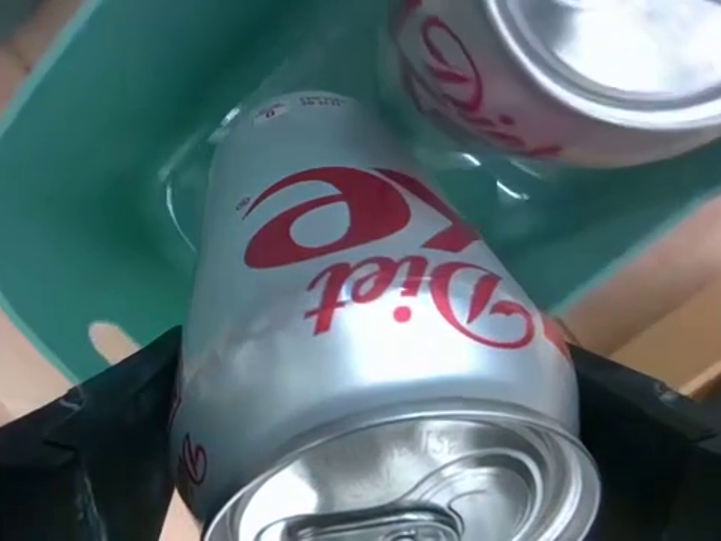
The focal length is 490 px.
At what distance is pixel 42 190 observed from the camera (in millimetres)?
132

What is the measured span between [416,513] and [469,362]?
0.024 metres

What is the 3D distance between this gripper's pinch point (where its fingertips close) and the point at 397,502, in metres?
0.044

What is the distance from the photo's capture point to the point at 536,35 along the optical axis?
6.3cm

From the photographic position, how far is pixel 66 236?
142mm

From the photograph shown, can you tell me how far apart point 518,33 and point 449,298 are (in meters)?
0.035

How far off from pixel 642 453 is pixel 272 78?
0.162 metres

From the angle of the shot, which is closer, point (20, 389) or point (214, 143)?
point (214, 143)

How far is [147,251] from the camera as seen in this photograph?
6.97 inches

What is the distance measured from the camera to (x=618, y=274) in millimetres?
200

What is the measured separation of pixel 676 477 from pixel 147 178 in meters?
0.176

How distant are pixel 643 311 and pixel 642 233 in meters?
0.071

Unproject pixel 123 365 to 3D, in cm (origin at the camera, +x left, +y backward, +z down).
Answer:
(4.0, -7.8, 1.6)

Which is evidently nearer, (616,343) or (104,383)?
(104,383)

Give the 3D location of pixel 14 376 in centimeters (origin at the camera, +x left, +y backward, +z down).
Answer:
(16.7, -22.0, 5.1)

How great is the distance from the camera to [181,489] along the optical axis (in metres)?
0.070

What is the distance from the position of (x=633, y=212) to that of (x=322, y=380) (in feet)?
0.436

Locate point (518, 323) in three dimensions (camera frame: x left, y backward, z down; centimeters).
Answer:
(-2.2, -6.9, 0.7)

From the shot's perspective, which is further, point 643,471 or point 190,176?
point 190,176

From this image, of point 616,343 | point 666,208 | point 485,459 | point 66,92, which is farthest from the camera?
point 616,343

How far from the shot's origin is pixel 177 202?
18.9cm

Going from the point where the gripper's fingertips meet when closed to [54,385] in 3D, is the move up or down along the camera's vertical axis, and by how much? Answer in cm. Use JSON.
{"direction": "down", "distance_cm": 3.7}

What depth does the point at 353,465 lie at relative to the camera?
0.062 m

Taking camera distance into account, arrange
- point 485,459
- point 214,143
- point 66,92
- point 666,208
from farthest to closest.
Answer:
point 214,143
point 666,208
point 66,92
point 485,459

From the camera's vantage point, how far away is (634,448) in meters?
0.071

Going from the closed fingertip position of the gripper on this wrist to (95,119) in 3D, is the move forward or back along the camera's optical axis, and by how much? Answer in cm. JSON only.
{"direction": "forward", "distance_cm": 2.4}

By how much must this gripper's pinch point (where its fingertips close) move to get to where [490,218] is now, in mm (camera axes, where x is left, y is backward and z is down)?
(-48, -82, -38)
